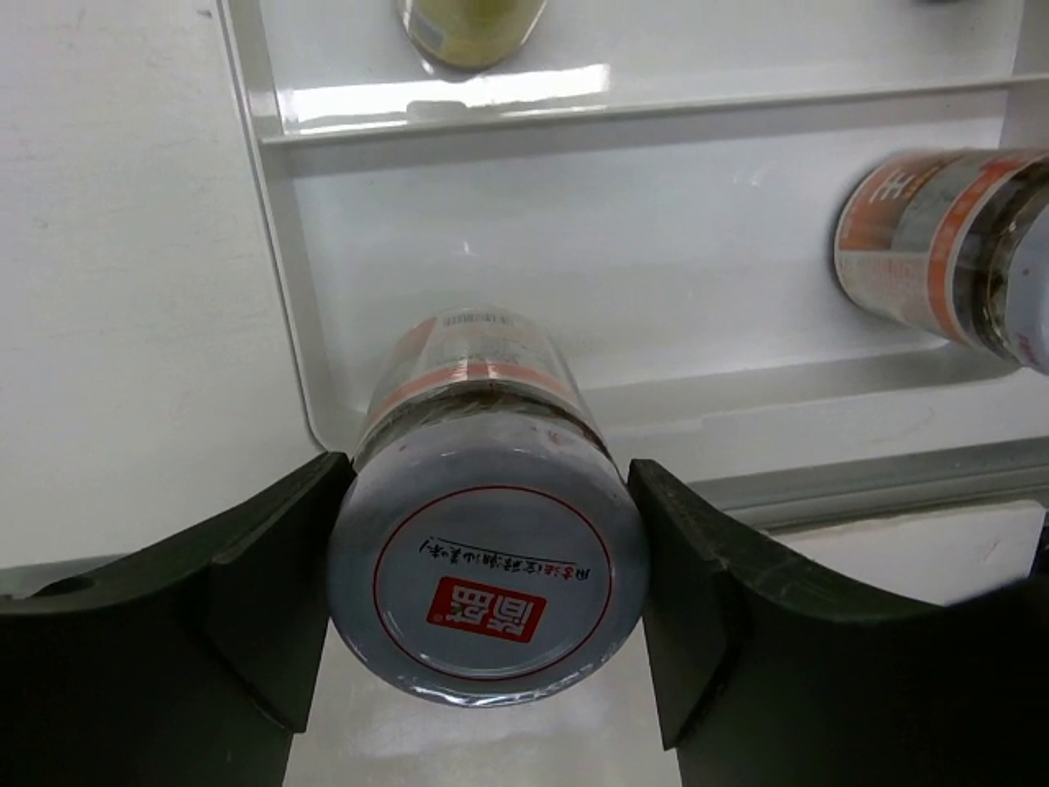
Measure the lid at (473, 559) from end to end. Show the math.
True size ≈ 5.7 cm
Endpoints: (328, 559), (646, 559)
Size in the image = 646 − 328 = 318 px
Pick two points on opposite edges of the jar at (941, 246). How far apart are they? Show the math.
True size ≈ 6.0 cm
Endpoints: (941, 153), (941, 335)
Size in the image = 335 − 153 = 182 px
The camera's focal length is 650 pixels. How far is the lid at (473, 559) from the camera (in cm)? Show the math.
Depth = focal length × true size / size in the image = 650 × 5.7 / 318 = 11.7 cm
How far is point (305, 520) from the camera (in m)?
0.12
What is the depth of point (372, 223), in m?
0.23
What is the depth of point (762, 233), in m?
0.24
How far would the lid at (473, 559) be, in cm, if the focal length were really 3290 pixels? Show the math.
Depth = focal length × true size / size in the image = 3290 × 5.7 / 318 = 59.0 cm
